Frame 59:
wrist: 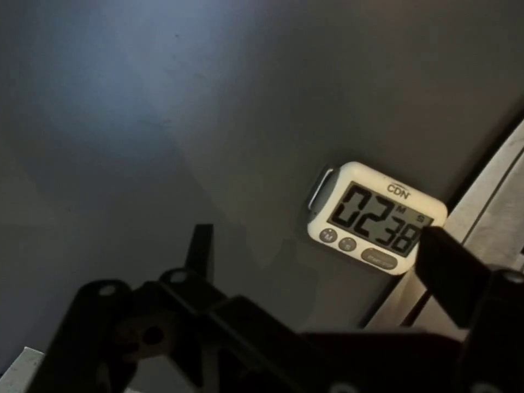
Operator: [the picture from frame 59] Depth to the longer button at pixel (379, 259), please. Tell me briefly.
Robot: I'd estimate 11.2 inches.
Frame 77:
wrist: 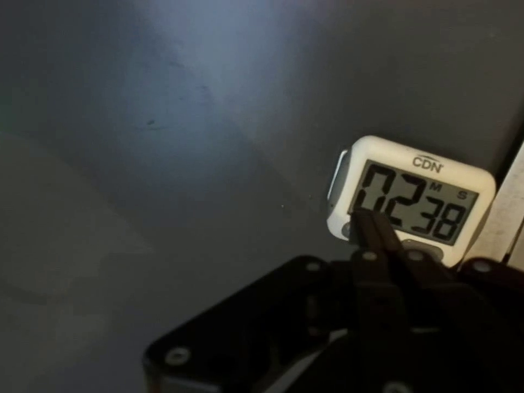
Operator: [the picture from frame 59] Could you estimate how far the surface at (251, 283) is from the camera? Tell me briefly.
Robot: The depth is 12.8 inches.
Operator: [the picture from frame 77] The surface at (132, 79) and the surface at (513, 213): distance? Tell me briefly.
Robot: Straight line: 9.4 inches.
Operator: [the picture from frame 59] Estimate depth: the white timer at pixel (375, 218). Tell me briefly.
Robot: 10.8 inches.
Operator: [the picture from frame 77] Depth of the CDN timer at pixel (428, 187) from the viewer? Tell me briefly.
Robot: The depth is 8.2 inches.
